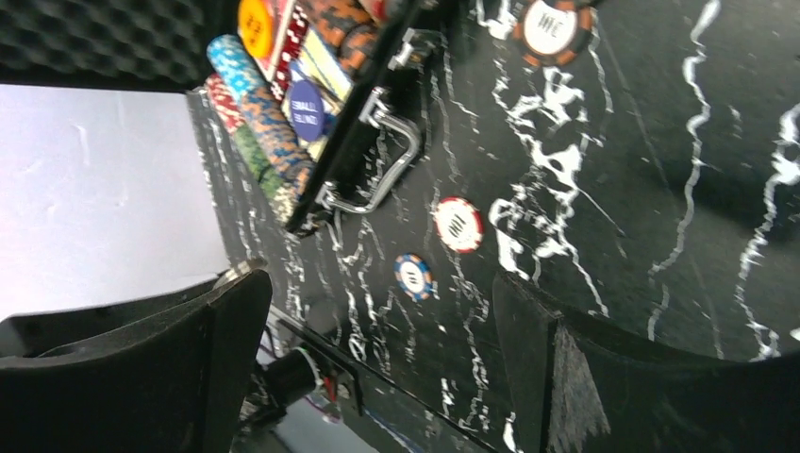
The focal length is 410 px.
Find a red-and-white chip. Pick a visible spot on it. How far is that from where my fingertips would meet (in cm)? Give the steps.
Where the fingertips would meet: at (379, 279), depth ≈ 14.9 cm
Red-and-white chip: at (459, 226), depth ≈ 28.5 cm
Forward = object depth − fingertip depth = 28.5 − 14.9 = 13.6 cm
Right of the fingertips ≈ 4.9 cm
Down from the fingertips ≈ -2.1 cm
Total distance = √(forward² + right² + down²) = √(13.6² + 4.9² + (-2.1)²) = 14.6 cm
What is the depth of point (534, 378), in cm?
10.3
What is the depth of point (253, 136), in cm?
40.2
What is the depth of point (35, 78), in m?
0.383
